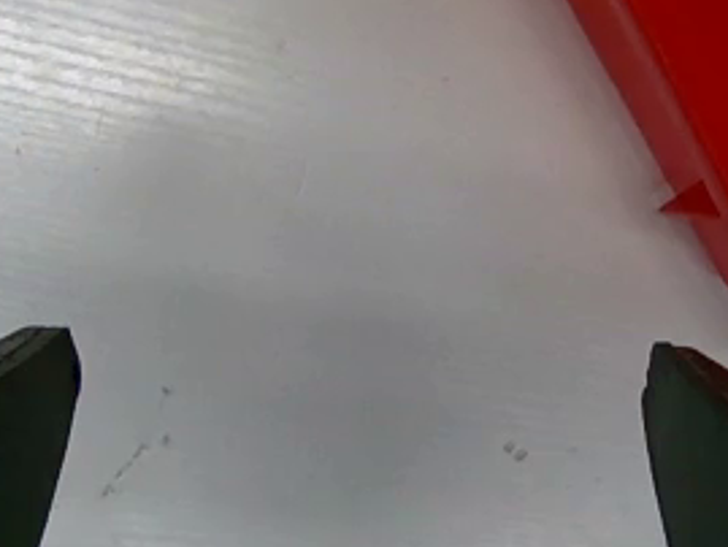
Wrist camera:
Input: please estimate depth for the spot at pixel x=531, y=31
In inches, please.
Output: 13.4 in
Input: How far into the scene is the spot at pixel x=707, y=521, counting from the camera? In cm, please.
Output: 11.8 cm
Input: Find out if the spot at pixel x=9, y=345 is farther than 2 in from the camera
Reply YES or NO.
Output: YES
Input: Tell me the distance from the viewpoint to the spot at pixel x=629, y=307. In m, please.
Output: 0.359 m
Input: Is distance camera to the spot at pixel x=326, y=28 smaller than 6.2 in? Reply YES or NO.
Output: NO
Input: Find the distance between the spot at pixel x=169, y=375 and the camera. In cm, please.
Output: 33.2 cm
